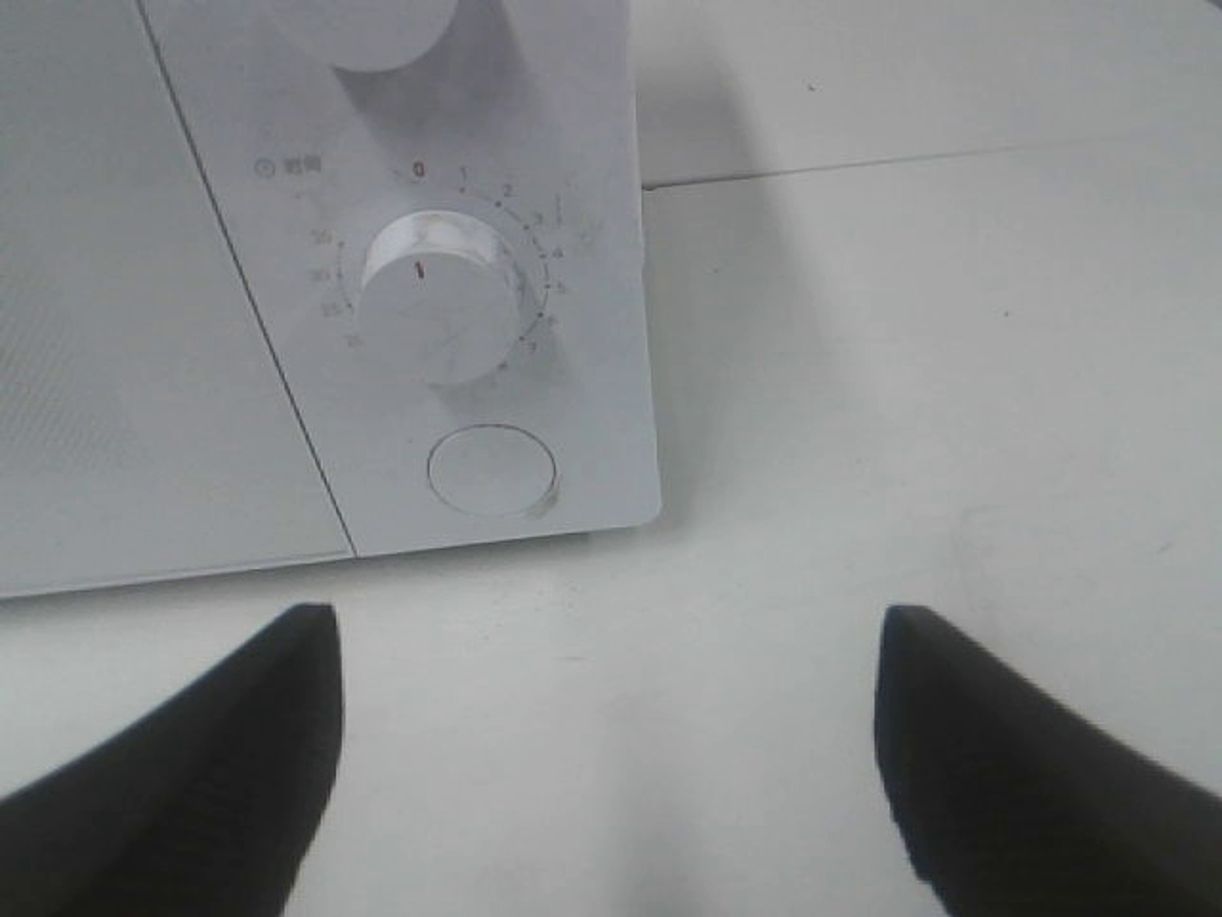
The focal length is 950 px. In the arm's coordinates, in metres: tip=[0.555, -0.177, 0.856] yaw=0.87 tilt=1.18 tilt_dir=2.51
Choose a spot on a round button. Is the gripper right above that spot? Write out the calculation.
Round button: pixel (493, 472)
Spot straight below the gripper: below the image
Offset right in the image ≈ -0.044 m
Offset up in the image ≈ 0.117 m
Image right, in the arm's axes = (cos(yaw), sin(yaw)) = (cos(0.87), sin(0.87)) = (0.645, 0.764)
Image up, in the arm's axes = (-sin(yaw), cos(yaw)) = (-0.764, 0.645)
Move = offset right * image right + offset up * image up = -0.044 * (0.645, 0.764) + 0.117 * (-0.764, 0.645) = (-0.118, 0.042) m
New position = tip + move = (0.555, -0.177) + (-0.118, 0.042) = (0.437, -0.135) m
Length of the move = sqrt((-0.118)^2 + 0.042^2) = 0.125 m
Lined up (within 0.02 m)? 0.125 >= 0.02, so no
